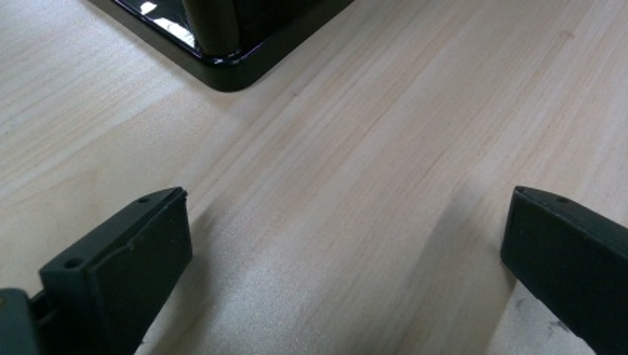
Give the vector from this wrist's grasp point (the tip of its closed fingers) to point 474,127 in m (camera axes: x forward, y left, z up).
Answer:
(0.005, -0.049, 0.025)

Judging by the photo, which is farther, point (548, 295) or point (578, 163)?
point (578, 163)

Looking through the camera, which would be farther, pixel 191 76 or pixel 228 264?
pixel 191 76

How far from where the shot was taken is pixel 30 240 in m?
0.099

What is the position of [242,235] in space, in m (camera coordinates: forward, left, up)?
(0.099, 0.022, -0.018)

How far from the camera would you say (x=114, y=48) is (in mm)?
136

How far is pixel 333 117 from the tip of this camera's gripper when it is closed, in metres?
0.030

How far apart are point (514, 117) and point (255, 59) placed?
99 millimetres

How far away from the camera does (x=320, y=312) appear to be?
90 millimetres

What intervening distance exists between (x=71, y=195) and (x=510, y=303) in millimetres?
140

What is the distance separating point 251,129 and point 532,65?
0.118 m

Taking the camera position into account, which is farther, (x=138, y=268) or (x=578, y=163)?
(x=578, y=163)

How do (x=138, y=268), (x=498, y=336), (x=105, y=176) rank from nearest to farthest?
(x=138, y=268) → (x=498, y=336) → (x=105, y=176)

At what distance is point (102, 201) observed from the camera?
0.104 meters

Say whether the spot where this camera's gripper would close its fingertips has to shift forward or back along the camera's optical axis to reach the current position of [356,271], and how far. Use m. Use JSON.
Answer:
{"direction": "back", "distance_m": 0.018}

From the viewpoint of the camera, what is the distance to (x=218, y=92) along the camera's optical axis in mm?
124

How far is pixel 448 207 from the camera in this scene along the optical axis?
0.103m

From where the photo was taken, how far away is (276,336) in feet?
0.285

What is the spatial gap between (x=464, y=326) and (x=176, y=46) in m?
0.133

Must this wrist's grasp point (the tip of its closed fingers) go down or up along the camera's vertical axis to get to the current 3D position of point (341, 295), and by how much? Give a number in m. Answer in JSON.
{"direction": "down", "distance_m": 0.027}

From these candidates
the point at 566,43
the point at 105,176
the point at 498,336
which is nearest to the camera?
the point at 498,336

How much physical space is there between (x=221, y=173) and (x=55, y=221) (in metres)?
0.054

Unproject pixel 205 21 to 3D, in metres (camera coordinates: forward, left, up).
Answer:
(0.104, 0.035, 0.051)

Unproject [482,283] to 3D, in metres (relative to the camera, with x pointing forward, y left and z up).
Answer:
(0.093, -0.049, -0.031)

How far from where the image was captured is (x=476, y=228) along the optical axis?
100 mm

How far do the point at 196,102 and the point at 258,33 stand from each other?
3.5 centimetres

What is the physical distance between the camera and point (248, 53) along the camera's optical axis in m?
0.116
